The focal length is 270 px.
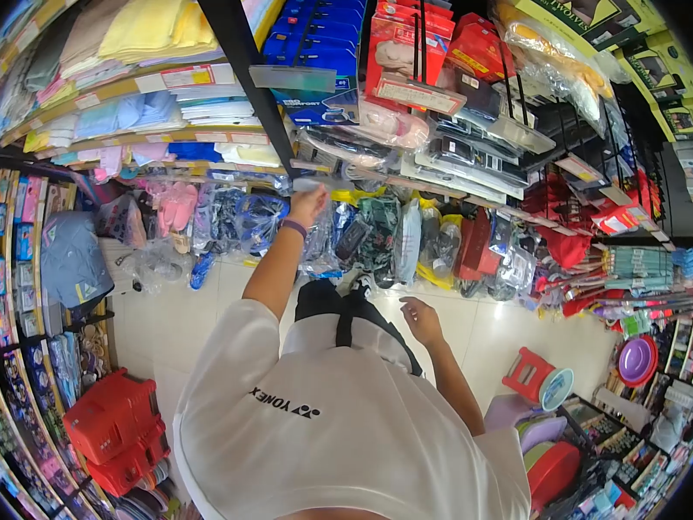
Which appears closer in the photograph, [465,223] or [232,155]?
[232,155]

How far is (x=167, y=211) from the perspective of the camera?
1.151 meters

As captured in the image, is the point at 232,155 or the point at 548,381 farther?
the point at 548,381

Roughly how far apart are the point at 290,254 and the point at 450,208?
899 mm

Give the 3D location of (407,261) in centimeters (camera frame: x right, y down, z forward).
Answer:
(25.1, 0.8, 107.3)

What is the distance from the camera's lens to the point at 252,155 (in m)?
0.642

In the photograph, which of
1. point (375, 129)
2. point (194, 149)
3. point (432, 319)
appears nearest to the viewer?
point (375, 129)

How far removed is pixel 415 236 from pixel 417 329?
0.557 m

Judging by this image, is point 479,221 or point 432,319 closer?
point 432,319

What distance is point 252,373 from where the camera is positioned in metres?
0.273

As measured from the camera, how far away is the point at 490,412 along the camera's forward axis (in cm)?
155.8

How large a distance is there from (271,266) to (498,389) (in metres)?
1.982

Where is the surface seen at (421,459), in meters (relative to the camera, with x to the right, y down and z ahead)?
(0.072, 0.184, 0.189)

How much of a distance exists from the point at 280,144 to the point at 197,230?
92.8 centimetres

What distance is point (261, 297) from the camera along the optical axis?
42.9 cm

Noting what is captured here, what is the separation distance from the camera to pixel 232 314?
0.363m

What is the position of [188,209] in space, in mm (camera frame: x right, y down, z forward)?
(-777, -253, 1132)

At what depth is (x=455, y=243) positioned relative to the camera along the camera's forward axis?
1.061 m

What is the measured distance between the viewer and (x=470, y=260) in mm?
1036

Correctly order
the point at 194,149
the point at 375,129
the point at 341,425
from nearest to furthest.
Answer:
the point at 341,425
the point at 375,129
the point at 194,149

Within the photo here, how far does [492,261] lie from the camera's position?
38.37 inches

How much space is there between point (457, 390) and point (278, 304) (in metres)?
0.373

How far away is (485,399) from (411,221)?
167.0cm
